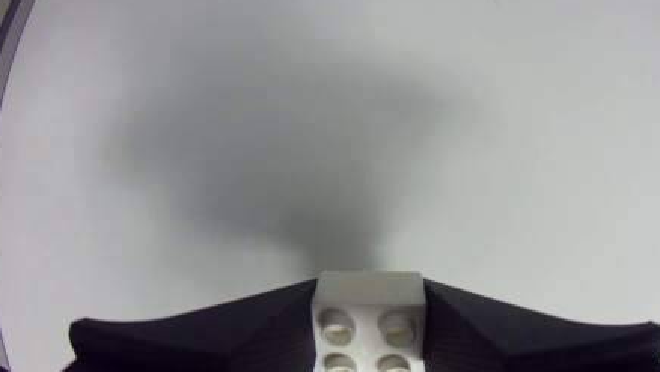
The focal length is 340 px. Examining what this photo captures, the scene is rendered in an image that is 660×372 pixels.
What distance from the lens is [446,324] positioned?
0.069 m

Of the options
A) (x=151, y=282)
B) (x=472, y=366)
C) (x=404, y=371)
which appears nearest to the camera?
(x=472, y=366)

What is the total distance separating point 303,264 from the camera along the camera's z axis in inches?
5.47

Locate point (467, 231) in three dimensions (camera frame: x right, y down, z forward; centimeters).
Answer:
(6.2, 2.0, 14.5)

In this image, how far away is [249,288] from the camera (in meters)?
0.136

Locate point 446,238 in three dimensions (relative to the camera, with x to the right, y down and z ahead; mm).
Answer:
(51, 23, 144)

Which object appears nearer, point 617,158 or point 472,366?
point 472,366

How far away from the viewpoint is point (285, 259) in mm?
139

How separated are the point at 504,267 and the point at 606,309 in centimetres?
8.7

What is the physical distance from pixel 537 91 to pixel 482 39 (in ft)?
0.135

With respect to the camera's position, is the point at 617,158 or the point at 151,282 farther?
the point at 617,158

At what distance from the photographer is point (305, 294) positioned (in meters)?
0.091

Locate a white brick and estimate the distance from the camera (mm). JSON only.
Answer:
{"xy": [371, 339], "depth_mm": 96}

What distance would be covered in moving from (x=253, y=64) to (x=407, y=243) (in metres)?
0.106

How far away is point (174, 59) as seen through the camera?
0.484 feet

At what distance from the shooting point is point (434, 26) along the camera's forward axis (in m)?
0.158

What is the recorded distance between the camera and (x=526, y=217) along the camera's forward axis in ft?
0.483

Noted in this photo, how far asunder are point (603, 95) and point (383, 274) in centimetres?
18.7
